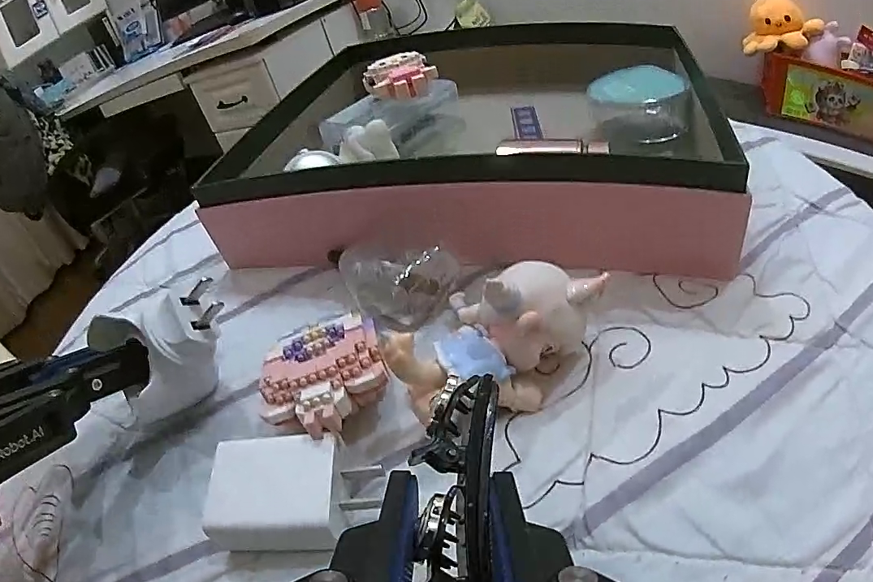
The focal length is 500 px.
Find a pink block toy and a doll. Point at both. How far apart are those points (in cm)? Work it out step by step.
Pink block toy: at (324, 372), depth: about 17.6 cm
Doll: at (527, 316), depth: about 17.1 cm
Gap across the image: about 7.4 cm
Depth gap = 17.6 - 17.1 = 0.5 cm
Total distance = sqrt(gap across the image^2 + depth gap^2) = sqrt(7.4^2 + 0.5^2) = 7.4 cm
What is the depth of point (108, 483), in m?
0.19
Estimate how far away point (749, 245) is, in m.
0.21
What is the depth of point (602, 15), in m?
1.02
